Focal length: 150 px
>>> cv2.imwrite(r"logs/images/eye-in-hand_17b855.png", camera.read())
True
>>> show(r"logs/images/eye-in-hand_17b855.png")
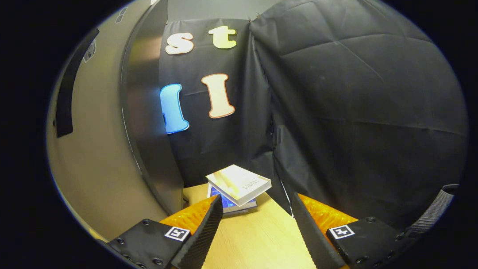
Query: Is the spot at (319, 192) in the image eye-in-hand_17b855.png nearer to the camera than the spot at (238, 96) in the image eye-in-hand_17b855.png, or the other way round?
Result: the spot at (319, 192) in the image eye-in-hand_17b855.png
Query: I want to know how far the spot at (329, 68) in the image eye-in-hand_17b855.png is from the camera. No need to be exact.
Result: 16 inches
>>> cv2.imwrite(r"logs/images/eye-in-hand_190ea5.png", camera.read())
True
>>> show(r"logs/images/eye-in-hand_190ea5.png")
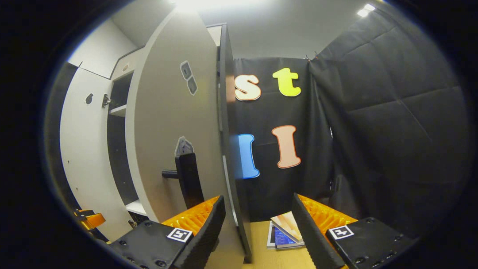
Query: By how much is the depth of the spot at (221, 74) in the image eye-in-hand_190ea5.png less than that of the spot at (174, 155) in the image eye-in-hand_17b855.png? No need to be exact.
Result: 15 inches
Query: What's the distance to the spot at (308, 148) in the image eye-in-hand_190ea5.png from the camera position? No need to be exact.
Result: 34 inches
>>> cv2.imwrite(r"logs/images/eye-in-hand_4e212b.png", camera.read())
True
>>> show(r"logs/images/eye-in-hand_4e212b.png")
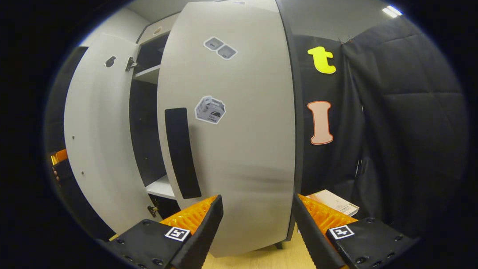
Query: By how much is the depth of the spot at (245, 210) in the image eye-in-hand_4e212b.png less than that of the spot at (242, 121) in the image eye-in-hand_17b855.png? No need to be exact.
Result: 25 inches
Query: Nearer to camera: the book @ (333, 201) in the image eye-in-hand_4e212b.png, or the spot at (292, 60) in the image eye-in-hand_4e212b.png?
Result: the spot at (292, 60) in the image eye-in-hand_4e212b.png
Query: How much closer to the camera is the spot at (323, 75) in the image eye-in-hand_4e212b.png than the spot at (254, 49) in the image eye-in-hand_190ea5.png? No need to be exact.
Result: 10 inches
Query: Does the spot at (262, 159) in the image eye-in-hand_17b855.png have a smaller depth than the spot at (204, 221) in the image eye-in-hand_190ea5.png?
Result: no
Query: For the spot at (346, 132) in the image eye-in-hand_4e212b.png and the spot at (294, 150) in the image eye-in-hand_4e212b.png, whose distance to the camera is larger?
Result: the spot at (346, 132) in the image eye-in-hand_4e212b.png
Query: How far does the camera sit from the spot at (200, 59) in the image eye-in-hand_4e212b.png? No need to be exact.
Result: 8 inches
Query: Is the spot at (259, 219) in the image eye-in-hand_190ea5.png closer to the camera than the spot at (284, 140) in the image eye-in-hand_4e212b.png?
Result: no
